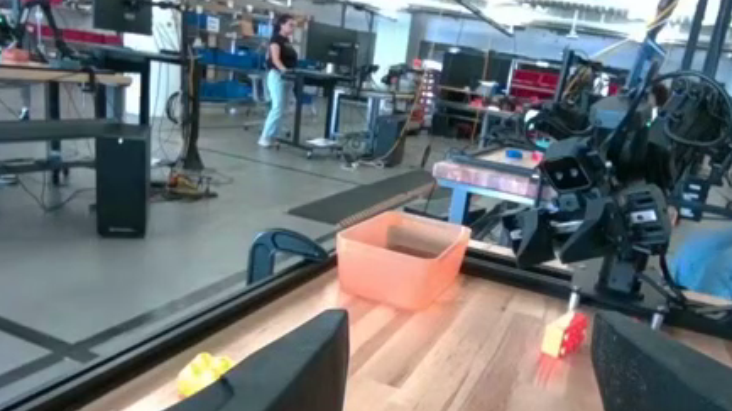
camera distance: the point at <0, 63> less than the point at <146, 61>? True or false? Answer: True
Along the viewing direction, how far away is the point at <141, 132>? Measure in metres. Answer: 3.53 metres
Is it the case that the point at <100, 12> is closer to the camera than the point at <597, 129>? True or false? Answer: False
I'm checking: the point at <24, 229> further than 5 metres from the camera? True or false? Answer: False
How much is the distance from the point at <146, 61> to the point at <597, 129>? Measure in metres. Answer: 4.05 metres
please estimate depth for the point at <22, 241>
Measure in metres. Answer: 3.20 metres
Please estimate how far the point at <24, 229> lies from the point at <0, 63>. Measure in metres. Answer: 0.92 metres
